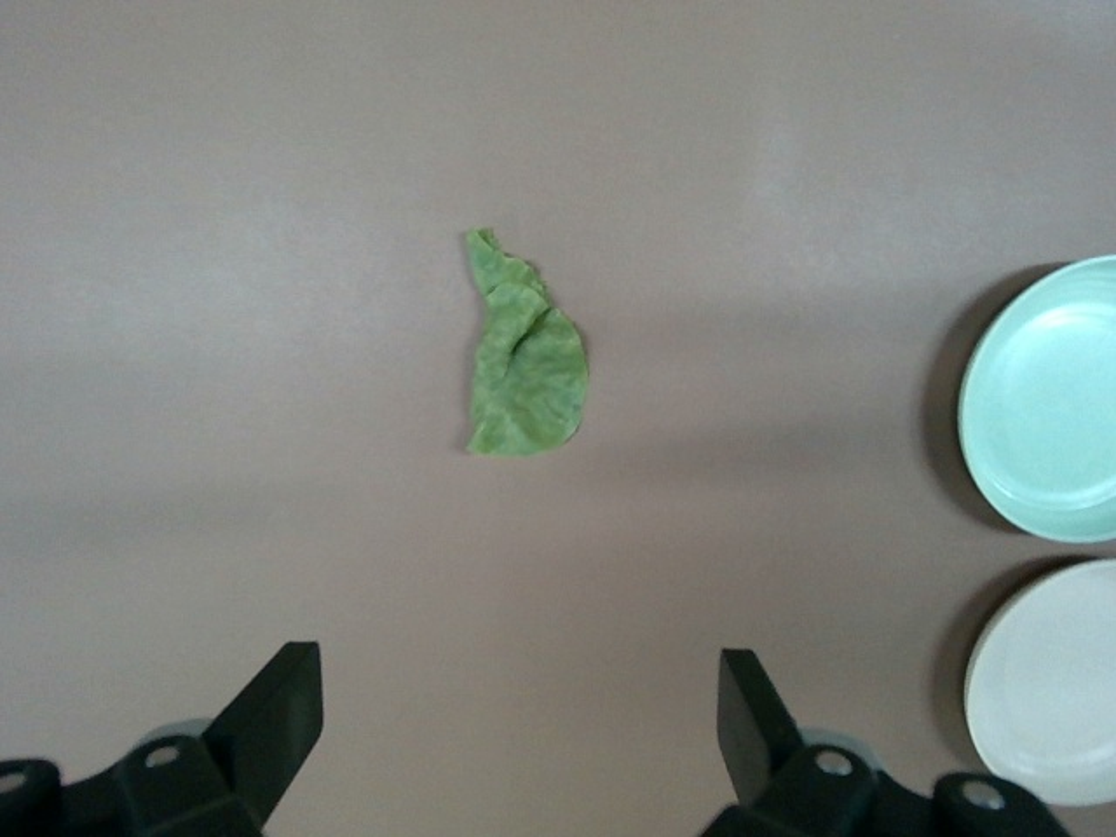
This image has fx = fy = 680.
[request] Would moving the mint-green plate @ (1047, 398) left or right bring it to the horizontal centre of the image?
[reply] left
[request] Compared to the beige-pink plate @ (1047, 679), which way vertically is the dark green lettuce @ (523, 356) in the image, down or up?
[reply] up
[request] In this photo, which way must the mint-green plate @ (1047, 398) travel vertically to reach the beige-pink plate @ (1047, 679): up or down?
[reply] down
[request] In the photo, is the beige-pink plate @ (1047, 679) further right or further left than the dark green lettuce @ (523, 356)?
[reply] right
